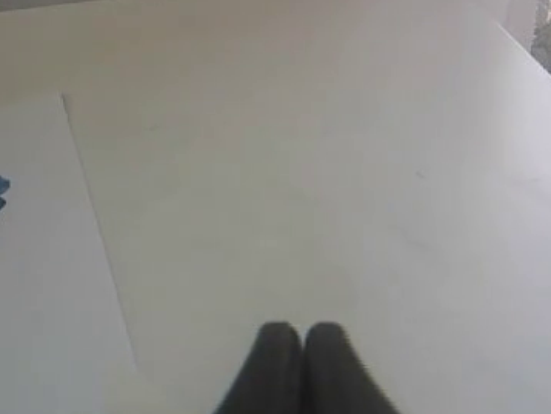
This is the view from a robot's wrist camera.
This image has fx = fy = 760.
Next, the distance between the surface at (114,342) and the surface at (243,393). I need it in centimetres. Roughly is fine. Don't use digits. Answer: Twenty-seven centimetres
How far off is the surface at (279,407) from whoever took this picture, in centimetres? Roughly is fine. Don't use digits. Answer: Nine centimetres
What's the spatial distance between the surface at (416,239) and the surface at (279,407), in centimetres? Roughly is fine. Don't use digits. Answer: Thirty-one centimetres
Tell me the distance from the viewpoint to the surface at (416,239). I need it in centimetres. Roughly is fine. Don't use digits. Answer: Forty centimetres
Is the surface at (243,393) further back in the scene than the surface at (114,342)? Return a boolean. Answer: False
